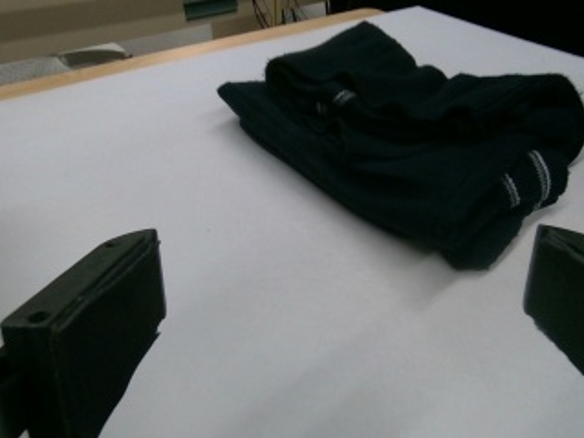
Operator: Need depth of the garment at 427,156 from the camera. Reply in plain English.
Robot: From where the picture was taken, the garment at 427,156 is about 0.235 m away.
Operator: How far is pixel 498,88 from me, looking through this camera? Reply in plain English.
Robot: Pixel 498,88 appears at a camera distance of 0.253 m.
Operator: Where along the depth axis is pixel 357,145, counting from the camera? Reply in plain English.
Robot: The camera depth at pixel 357,145 is 0.249 m.
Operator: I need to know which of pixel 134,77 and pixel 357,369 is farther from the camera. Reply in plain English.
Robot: Comparing pixel 134,77 with pixel 357,369, the object at greater depth is pixel 134,77.
